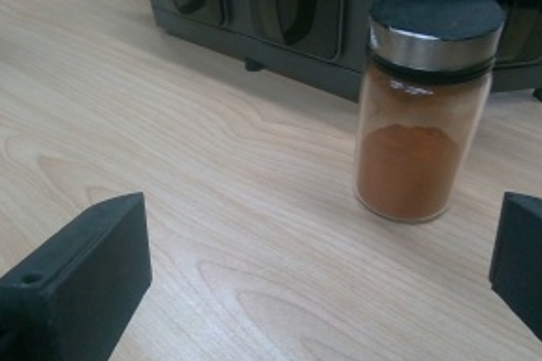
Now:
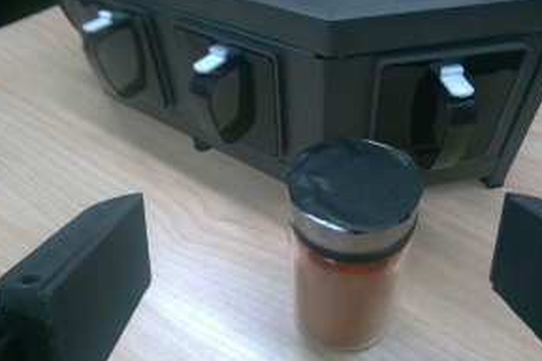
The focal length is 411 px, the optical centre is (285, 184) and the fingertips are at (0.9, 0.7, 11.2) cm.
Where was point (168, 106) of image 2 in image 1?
[224, 23]
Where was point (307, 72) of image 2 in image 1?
out of view
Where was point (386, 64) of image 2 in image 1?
out of view
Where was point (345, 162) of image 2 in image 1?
[424, 0]
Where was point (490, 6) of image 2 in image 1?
out of view
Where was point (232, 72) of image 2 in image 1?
out of view
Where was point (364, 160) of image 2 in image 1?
out of view
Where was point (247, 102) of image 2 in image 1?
[306, 4]
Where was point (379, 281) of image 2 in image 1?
[453, 120]
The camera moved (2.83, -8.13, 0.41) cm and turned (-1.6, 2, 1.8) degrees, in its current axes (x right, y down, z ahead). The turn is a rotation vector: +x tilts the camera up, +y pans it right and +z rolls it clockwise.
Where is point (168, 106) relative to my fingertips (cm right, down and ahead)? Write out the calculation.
Same point in image 1: (224, 23)
Lens distortion: small
Without the rotation = (224, 23) rotated by (1.6, -2, -1.8) degrees = (203, 11)
Shift in y = 11 - 106 = -95 px
Pixels from centre = 11 - 184 = -173 px
Depth = (focal length * move down - pixels from centre * move ahead) / shift = (411 * (-8.13) - (-173) * 0.41) / (-95) = (-3341.43 - (-70.93)) / (-95) = -3270.5 / (-95) = 34.4 cm
Right of the camera = (x - centre x) * depth / focal length = (168 - 285) * 34.4 / 411 = -9.8 cm
Down from the camera = (y - centre y) * depth / focal length = (106 - 184) * 34.4 / 411 = -6.5 cm
From the fingertips = (right, down, depth) - fingertips = (-9.8, -6.5, 34.4) - (0.9, 0.7, 11.2) = (-10.7, -7.2, 23.2) cm
Between the fingers? no
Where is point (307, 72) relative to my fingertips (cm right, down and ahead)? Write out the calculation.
Same point in image 1: out of view, so can't triangulate
Depth by eye: about 22.8 cm
Right of the camera = (x - centre x) * depth / focal length = (307 - 285) * 22.8 / 411 = 1.2 cm
Down from the camera = (y - centre y) * depth / focal length = (72 - 184) * 22.8 / 411 = -6.2 cm
From the fingertips = (right, down, depth) - fingertips = (1.2, -6.2, 22.8) - (0.9, 0.7, 11.2) = (0.3, -6.9, 11.6) cm
Between the fingers? no
